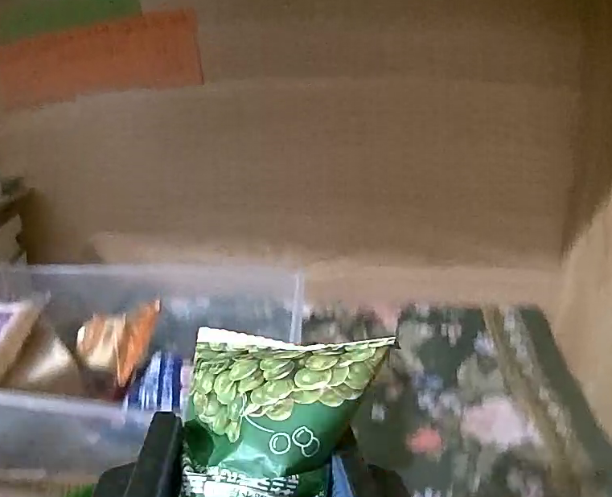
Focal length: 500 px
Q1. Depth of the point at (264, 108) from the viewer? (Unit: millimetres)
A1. around 388 mm

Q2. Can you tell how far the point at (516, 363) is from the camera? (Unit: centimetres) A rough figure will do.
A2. around 37 cm

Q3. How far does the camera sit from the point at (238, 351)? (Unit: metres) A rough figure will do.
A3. around 0.11 m

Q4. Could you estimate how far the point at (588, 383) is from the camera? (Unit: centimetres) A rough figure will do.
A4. around 33 cm

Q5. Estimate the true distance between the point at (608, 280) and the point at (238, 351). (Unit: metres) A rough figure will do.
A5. around 0.31 m

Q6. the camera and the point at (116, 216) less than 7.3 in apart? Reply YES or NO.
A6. NO

